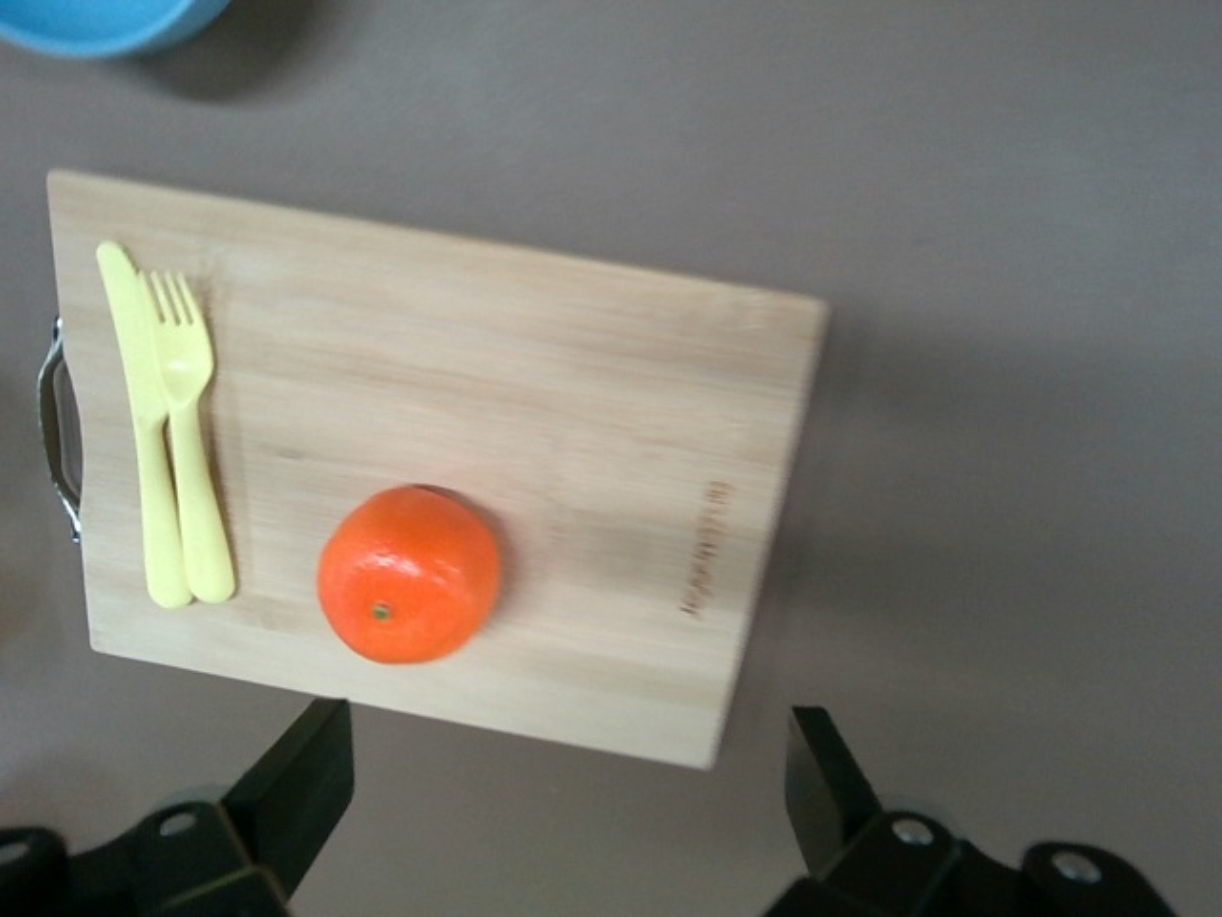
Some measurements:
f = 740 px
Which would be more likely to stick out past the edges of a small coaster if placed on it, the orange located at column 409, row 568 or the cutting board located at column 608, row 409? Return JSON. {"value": "the cutting board"}
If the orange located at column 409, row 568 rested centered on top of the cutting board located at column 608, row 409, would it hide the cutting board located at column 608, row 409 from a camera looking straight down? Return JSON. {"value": "no"}
